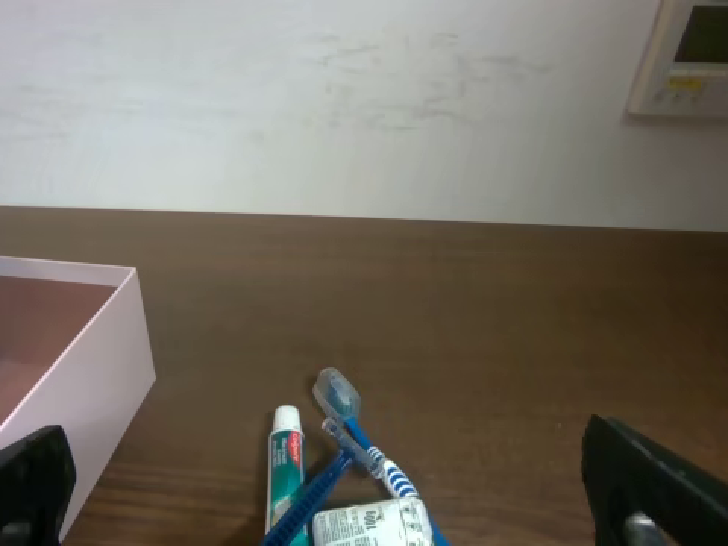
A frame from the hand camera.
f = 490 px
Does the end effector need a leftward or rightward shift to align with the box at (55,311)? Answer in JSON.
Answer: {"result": "left"}
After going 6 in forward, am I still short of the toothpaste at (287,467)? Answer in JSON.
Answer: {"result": false}
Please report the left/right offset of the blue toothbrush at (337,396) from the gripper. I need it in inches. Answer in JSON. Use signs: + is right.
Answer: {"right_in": 0.7}
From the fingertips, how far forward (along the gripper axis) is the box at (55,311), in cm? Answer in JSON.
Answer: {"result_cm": 22.0}
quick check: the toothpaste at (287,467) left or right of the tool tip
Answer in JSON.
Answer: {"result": "left"}
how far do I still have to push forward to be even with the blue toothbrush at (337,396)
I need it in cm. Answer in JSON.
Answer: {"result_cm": 18.4}
